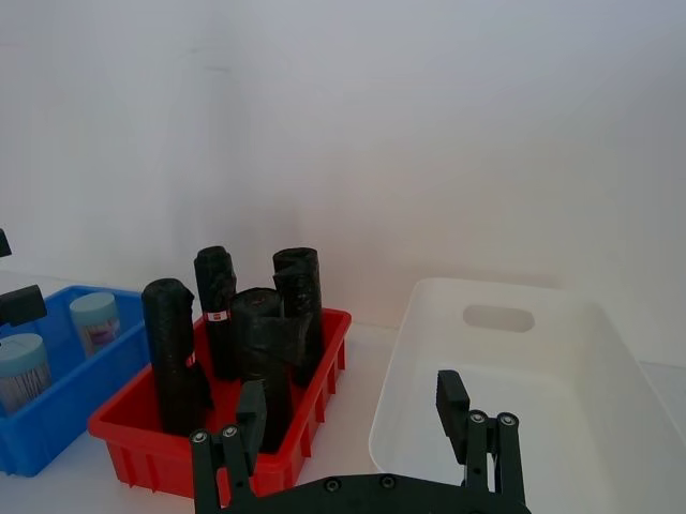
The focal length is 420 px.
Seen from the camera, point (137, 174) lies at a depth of 25.1 in.
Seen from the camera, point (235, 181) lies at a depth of 23.6 in.
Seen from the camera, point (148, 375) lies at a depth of 16.1 in.
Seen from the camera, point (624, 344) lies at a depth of 14.4 in.
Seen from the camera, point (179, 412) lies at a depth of 15.7 in.
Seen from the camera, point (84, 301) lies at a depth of 20.3 in.
